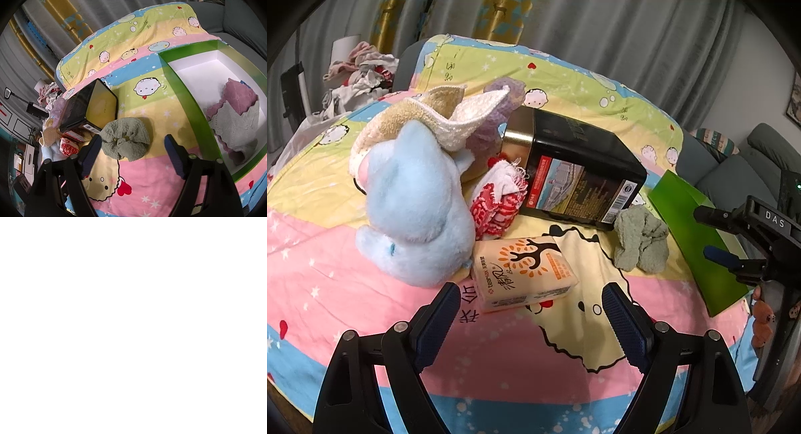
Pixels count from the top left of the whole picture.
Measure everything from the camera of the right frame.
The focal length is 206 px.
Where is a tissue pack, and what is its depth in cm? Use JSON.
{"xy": [524, 274], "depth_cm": 13.8}
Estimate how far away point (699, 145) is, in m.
0.692
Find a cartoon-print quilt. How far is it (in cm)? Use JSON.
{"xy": [520, 354], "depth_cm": 11.7}
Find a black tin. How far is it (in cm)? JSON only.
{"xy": [578, 170], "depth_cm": 17.7}
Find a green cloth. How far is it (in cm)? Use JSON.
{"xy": [641, 240], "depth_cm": 20.8}
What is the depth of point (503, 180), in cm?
14.4
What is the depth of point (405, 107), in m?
0.097
